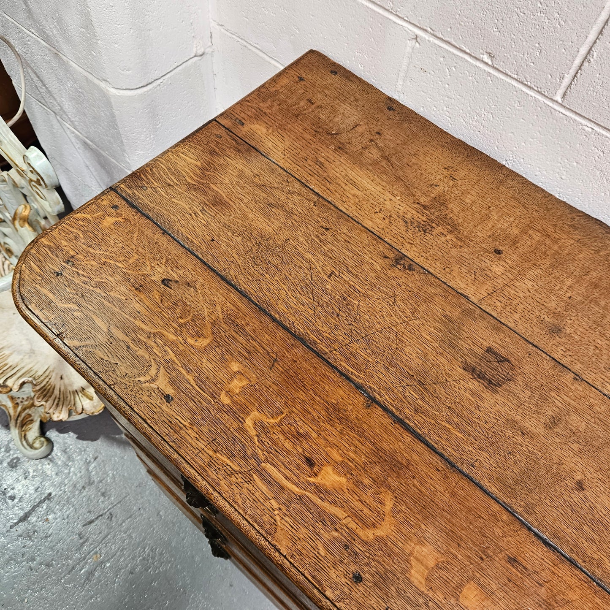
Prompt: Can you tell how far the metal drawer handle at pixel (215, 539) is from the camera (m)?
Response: Estimated at 0.782 metres.

